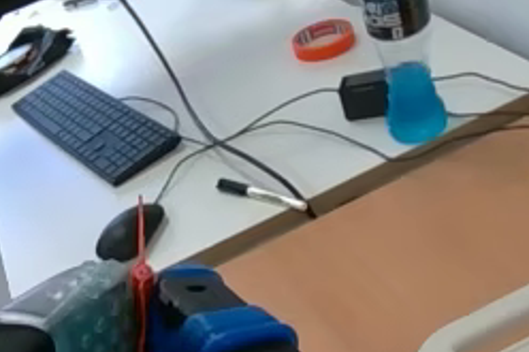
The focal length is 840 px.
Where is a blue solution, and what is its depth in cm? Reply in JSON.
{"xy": [414, 101], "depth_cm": 95.1}
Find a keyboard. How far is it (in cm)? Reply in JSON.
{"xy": [111, 137], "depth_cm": 118.0}
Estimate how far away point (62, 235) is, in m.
1.04
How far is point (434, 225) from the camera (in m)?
0.86
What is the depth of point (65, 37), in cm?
151.2
